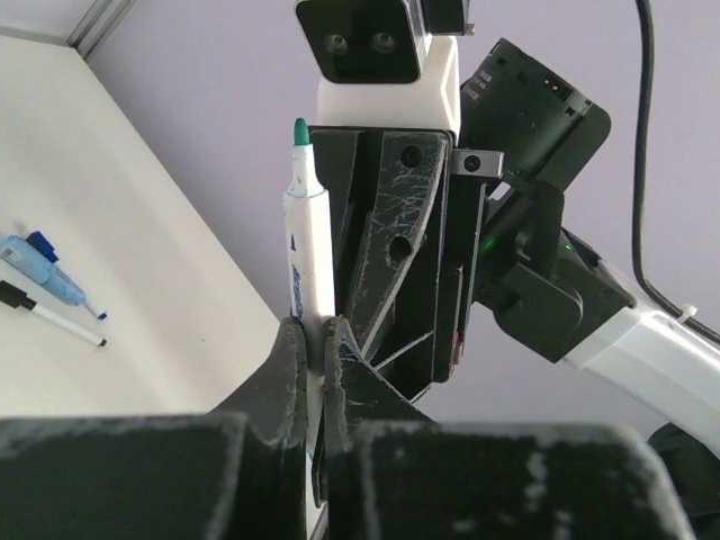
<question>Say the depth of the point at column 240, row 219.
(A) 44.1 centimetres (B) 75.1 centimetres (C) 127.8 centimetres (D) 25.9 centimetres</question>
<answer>(B)</answer>
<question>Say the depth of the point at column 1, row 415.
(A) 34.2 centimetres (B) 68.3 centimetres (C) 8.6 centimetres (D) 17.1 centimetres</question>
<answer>(A)</answer>
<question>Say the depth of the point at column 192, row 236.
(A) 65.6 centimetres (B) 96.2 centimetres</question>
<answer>(A)</answer>
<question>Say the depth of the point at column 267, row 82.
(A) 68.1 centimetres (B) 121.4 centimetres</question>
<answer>(A)</answer>
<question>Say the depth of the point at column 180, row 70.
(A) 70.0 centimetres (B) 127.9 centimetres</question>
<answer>(A)</answer>
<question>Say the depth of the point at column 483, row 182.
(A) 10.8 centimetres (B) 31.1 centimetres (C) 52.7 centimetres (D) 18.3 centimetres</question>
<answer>(D)</answer>
